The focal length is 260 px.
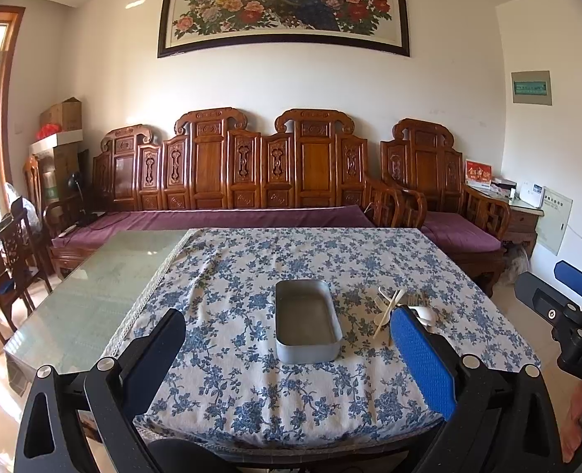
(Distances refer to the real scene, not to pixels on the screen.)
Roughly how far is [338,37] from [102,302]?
1.936m

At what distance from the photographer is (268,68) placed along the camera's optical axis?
4.756 feet

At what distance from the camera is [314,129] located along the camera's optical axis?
1573mm

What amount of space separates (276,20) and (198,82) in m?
0.702

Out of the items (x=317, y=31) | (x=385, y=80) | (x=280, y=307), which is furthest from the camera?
(x=385, y=80)

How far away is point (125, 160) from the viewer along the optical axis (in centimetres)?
158.7

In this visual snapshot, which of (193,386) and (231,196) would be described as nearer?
(193,386)

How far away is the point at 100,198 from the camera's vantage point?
5.303 feet

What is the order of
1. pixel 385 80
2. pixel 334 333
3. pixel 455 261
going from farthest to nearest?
pixel 385 80 > pixel 455 261 > pixel 334 333

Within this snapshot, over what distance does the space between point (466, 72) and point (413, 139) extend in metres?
0.866

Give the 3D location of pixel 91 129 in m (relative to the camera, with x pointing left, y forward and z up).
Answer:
(1.675, 1.515, 0.907)

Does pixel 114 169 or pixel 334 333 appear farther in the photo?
pixel 114 169

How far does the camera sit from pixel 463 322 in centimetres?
50.3

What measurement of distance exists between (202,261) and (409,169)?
149.7 centimetres

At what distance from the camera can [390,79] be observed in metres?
1.460

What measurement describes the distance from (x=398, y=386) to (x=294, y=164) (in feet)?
4.775

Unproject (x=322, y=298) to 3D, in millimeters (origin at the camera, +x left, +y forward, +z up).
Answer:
(-77, 614, -154)

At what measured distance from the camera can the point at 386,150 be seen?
5.263ft

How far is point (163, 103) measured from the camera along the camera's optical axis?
4.938 feet

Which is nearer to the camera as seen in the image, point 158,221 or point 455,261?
point 455,261

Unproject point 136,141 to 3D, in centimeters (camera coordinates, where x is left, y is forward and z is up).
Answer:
(115.6, 155.6, 71.3)

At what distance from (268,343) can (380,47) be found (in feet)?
6.252

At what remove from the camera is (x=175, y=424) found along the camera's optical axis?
0.973 feet
